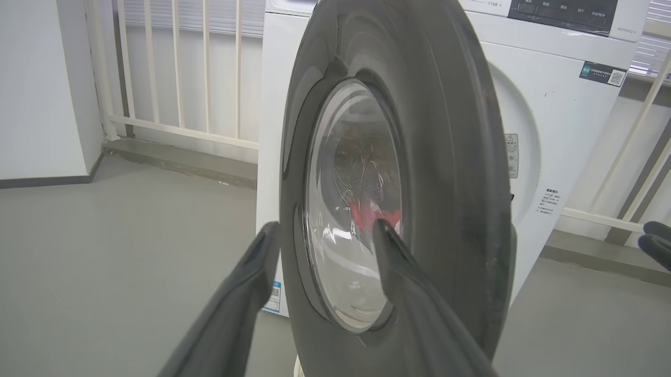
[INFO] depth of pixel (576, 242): 1.26 m
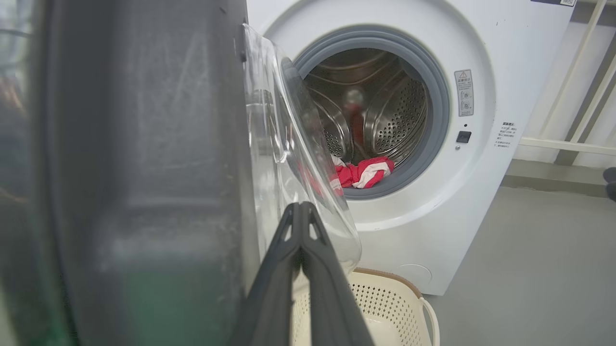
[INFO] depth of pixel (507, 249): 0.81 m
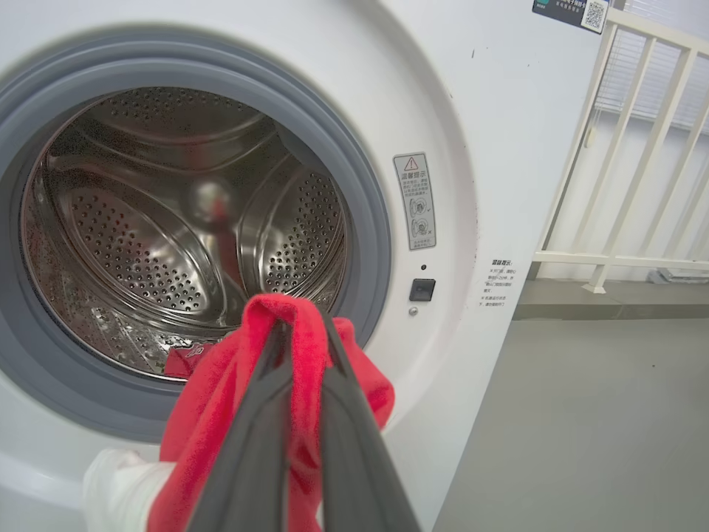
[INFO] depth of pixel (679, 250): 1.78 m
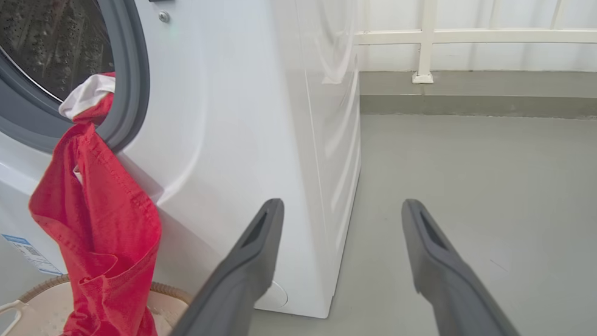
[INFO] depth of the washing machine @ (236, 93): 0.25 m
